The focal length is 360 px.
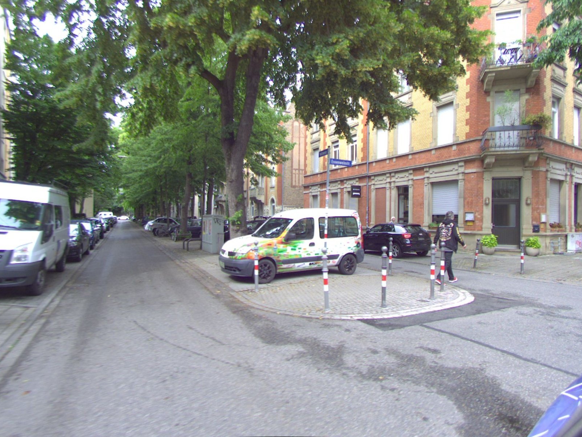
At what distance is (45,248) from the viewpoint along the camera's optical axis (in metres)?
7.70

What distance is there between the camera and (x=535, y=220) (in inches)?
630

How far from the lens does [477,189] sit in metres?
16.7

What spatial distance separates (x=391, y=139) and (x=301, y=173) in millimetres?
17457

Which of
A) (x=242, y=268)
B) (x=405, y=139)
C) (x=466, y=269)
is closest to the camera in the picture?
(x=242, y=268)

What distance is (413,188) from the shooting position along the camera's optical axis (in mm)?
20266

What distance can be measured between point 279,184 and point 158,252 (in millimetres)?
22489

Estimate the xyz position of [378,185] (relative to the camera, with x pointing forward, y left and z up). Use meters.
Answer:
(23.02, -5.56, 1.99)

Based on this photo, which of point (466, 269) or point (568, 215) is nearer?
point (466, 269)

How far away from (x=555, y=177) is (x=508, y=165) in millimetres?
2823

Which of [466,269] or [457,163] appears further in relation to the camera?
[457,163]

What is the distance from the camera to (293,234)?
8629mm

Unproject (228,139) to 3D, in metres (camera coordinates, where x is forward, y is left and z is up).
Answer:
(11.67, 2.03, 2.46)

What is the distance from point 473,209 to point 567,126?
19.9ft

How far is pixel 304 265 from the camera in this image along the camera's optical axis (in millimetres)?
9087

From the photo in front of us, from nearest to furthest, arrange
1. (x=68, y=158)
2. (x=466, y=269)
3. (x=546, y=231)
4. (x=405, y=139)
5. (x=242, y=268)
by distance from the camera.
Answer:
(x=242, y=268) → (x=466, y=269) → (x=546, y=231) → (x=405, y=139) → (x=68, y=158)

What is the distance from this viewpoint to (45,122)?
2642cm

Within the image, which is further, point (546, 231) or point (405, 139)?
point (405, 139)

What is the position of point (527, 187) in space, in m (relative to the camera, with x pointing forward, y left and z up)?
(16.07, -10.38, 1.32)

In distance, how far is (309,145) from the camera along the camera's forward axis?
3135 cm

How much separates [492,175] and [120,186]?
29.6 meters

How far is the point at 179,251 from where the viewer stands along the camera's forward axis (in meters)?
16.9

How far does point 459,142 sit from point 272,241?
13.0 m
